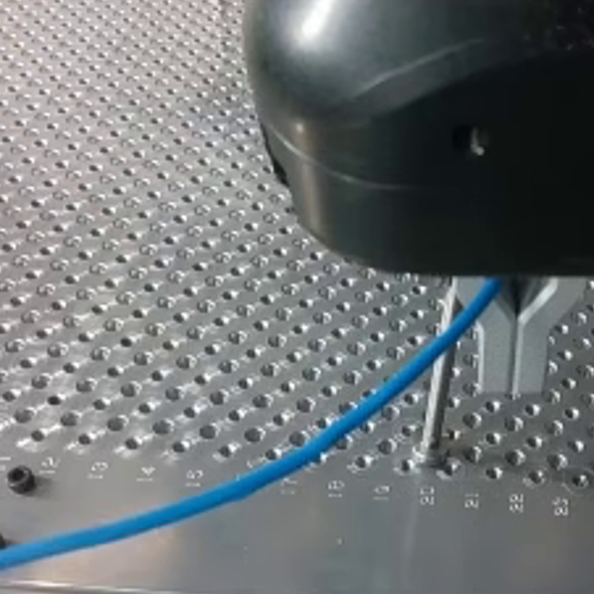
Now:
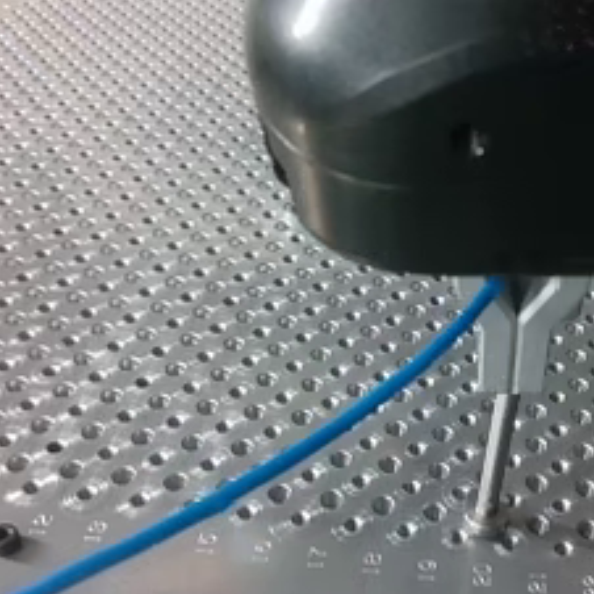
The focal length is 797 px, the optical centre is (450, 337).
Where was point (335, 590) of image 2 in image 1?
[305, 511]
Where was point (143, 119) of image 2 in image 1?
[103, 91]
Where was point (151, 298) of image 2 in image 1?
[127, 264]
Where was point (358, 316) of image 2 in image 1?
[316, 279]
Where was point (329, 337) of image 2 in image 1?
[291, 299]
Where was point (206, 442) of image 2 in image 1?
[187, 393]
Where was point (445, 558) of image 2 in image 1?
[397, 483]
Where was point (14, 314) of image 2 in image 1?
[4, 281]
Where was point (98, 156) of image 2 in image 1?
[65, 128]
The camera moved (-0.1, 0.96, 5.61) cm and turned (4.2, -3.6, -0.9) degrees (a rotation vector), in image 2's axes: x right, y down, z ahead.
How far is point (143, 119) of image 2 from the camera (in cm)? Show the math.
Same point in image 1: (103, 91)
Lens distortion: small
Corrected for the turn = (103, 91) rotated by (-4.2, 3.6, 0.9) degrees = (170, 154)
Parallax in y = 154 - 119 = 35 px
Pixels from centre = 154 - 337 = -183 px
Depth = (focal length · move down - pixels from centre · move ahead) / parallax = (797 · 0.96 - (-183) · 5.61) / 35 = (765.12 - (-1026.63)) / 35 = 1791.75 / 35 = 51.2 cm
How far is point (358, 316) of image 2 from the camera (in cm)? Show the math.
Same point in image 1: (316, 279)
Lens distortion: small
Corrected for the turn = (316, 279) rotated by (-4.2, 3.6, 0.9) degrees = (368, 336)
Parallax in y = 336 - 316 = 20 px
Pixels from centre = 336 - 337 = -1 px
Depth = (focal length · move down - pixels from centre · move ahead) / parallax = (797 · 0.96 - (-1) · 5.61) / 20 = (765.12 - (-5.61)) / 20 = 770.73 / 20 = 38.5 cm
